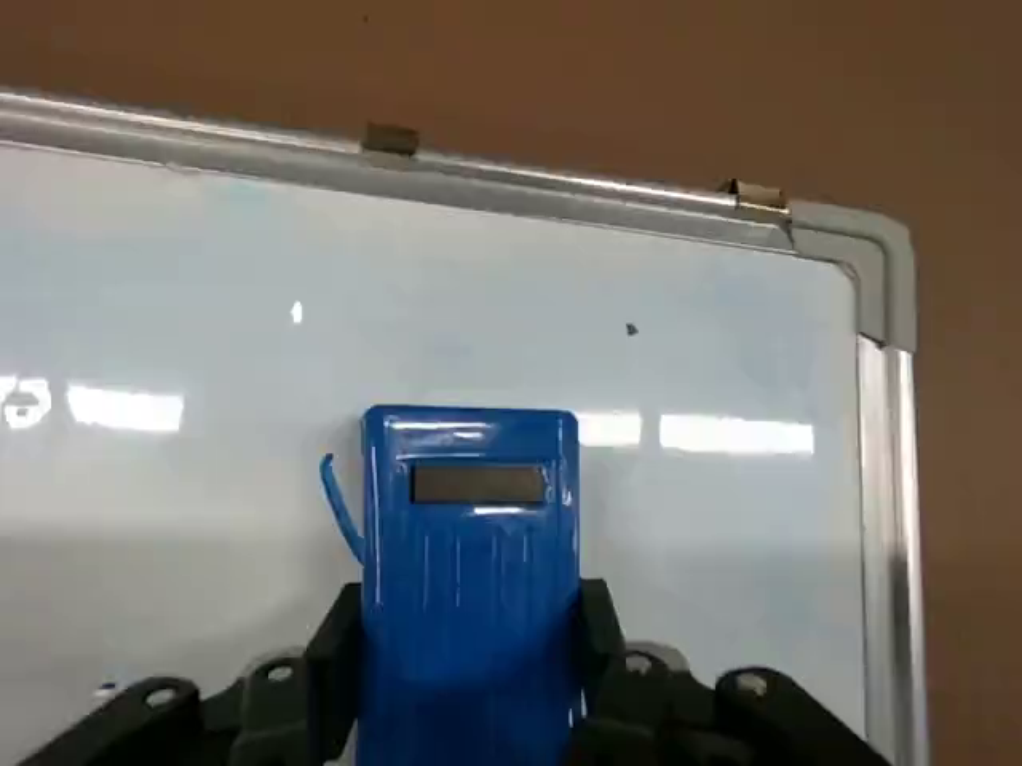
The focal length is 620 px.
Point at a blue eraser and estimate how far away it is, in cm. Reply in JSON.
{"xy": [471, 541], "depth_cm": 13.6}
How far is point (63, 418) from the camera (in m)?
0.16
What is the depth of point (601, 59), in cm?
21.6
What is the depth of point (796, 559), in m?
0.18
